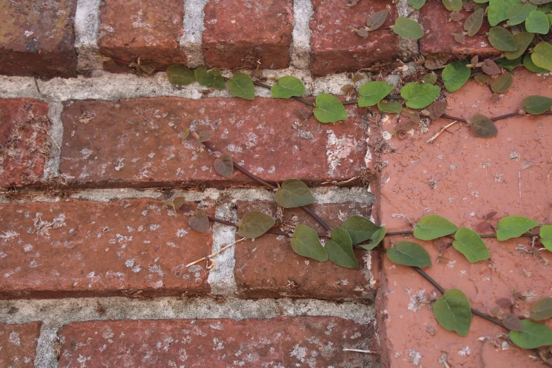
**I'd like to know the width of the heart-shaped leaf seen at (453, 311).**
0.8 inches

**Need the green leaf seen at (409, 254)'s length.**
1.1 inches

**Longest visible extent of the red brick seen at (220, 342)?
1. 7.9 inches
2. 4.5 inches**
1

